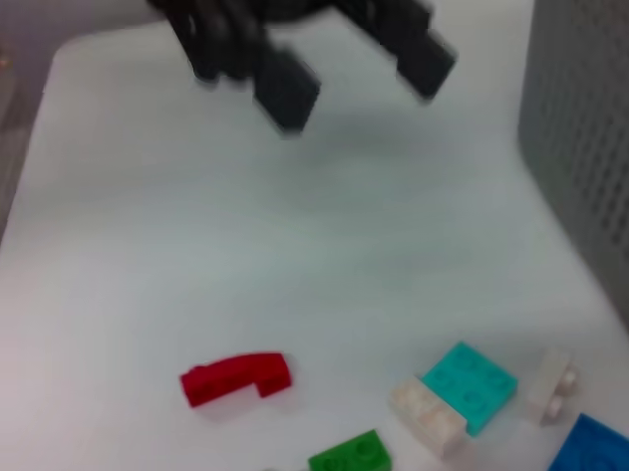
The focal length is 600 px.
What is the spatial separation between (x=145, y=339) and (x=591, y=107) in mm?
235

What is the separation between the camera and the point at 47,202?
377mm

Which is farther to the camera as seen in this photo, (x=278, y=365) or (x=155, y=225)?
(x=155, y=225)

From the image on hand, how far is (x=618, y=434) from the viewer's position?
0.755 ft

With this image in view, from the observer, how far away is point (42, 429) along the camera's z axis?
0.267 m

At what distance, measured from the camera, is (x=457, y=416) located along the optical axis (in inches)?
9.61

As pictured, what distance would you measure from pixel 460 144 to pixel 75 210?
0.787 ft

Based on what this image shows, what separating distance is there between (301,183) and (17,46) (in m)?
0.384

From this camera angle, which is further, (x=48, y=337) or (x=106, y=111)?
(x=106, y=111)

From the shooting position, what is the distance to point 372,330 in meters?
0.288

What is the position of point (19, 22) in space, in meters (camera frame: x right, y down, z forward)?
(-0.275, -0.199, 0.573)

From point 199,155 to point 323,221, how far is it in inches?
4.17

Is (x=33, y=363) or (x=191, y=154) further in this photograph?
(x=191, y=154)

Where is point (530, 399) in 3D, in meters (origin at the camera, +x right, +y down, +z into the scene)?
(0.090, 0.068, 0.251)

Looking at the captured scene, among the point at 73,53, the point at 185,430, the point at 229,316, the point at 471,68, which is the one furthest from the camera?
the point at 73,53

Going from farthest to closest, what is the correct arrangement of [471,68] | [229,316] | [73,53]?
1. [73,53]
2. [471,68]
3. [229,316]

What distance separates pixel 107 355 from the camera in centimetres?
29.2

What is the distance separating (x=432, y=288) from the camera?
0.993 ft

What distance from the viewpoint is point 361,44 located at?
1.575 ft

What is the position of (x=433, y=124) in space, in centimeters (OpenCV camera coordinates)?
(7.8, -7.3, 39.7)

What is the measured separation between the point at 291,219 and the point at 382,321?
0.088 metres

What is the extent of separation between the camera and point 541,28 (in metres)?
0.301

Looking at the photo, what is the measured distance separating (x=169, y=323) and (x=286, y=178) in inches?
4.70
